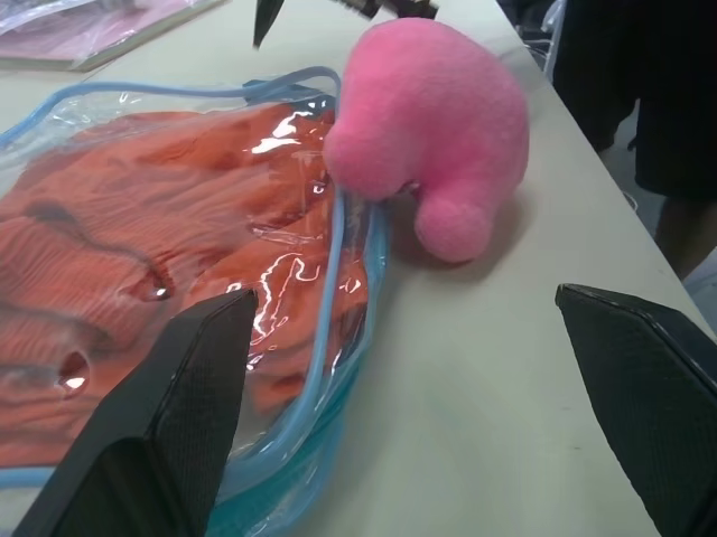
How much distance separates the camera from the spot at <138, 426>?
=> 5.5 cm
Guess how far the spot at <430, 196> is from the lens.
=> 17.7 cm
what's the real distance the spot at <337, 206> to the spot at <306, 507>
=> 10.5 cm
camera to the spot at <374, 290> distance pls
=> 15.9 cm
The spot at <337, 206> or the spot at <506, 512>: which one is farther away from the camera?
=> the spot at <337, 206>
